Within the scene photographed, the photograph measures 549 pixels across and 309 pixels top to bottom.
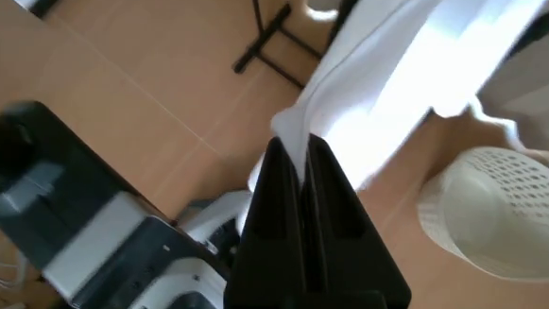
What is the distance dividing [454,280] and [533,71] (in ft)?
2.615

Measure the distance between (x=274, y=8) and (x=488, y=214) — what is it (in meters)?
1.286

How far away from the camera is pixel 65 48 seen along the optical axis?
5.034ft

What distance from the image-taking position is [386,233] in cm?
124.2

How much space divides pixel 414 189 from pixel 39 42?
1.949 meters

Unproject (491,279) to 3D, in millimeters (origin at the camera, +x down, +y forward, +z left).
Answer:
(486, 1172, -847)

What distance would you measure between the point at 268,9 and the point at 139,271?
4.506ft

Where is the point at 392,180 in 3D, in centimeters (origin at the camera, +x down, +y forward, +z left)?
(10.7, 128.0, -49.7)

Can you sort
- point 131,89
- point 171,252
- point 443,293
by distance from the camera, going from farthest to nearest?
1. point 131,89
2. point 443,293
3. point 171,252

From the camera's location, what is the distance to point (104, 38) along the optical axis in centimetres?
152.2

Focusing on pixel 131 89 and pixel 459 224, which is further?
pixel 131 89

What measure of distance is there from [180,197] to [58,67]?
931 mm

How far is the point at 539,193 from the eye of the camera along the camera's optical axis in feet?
3.327

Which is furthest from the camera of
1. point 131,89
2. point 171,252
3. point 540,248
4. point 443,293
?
point 131,89

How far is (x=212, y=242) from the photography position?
41.01 inches

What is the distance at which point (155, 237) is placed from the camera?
40.2 cm

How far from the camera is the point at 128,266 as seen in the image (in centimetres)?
39.5

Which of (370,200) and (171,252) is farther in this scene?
(370,200)

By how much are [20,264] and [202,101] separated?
116.3 centimetres

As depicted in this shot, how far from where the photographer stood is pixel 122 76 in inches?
58.21

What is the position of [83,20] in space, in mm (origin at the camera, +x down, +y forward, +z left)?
(-686, 1555, 974)

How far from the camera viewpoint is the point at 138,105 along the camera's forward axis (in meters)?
1.446
